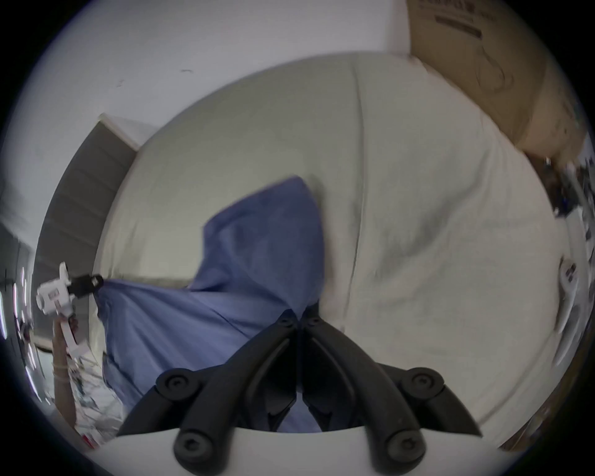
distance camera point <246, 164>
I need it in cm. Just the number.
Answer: 26.2
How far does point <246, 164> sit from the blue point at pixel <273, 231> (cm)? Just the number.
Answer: 15.0
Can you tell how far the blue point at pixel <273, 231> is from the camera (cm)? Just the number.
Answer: 18.0
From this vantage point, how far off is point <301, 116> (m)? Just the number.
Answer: 0.270
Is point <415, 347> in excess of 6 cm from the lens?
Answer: yes
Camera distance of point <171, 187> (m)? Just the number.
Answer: 0.319
